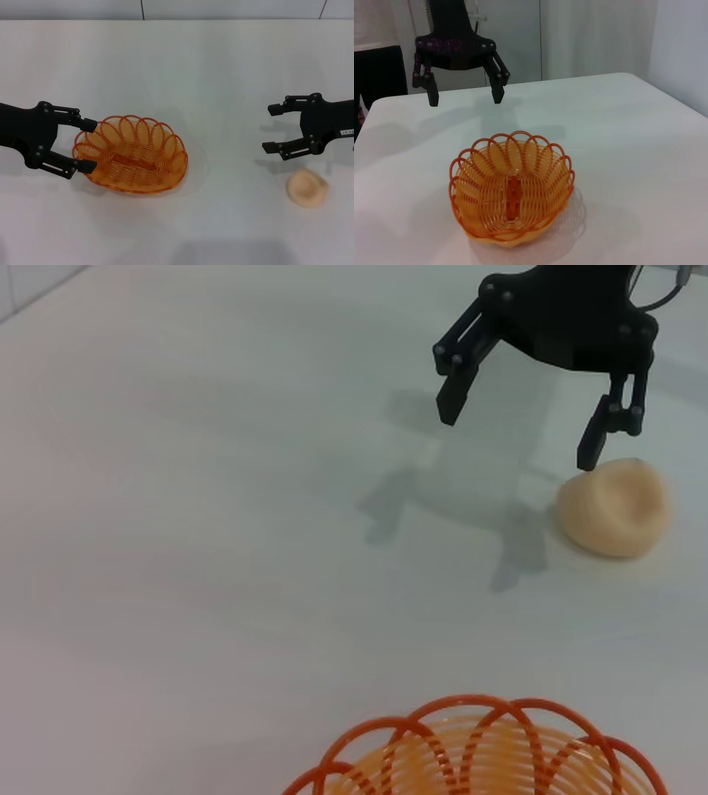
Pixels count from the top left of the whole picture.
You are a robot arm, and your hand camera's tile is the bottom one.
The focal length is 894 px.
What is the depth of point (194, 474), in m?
0.51
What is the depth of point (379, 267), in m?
0.80
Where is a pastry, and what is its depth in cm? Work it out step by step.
Pixel: (614, 509)
Edge pixels: (555, 508), (670, 508)
Size in the image = 670 − 555 = 115 px
True size ≈ 6.6 cm
Distance = focal length × true size / size in the image = 894 × 6.6 / 115 = 51.3 cm
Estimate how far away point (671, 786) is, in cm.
39.0
